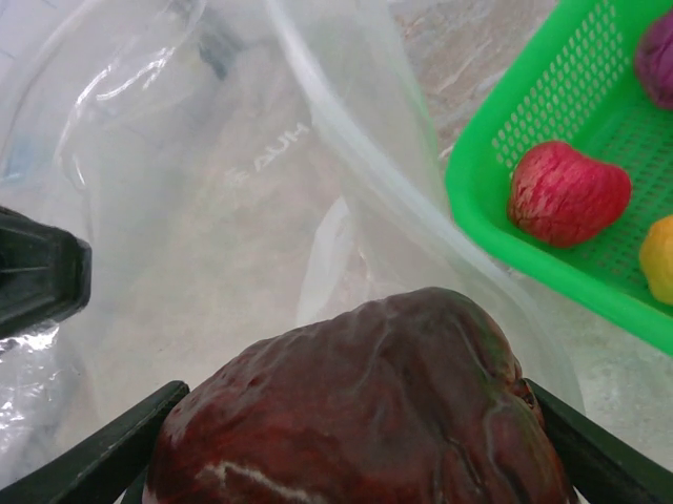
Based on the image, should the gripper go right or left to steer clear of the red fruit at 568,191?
left

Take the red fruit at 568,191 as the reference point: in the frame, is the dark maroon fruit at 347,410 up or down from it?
down

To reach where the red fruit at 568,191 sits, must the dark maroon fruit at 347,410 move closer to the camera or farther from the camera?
farther

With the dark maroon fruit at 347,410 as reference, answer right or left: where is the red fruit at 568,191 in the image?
right

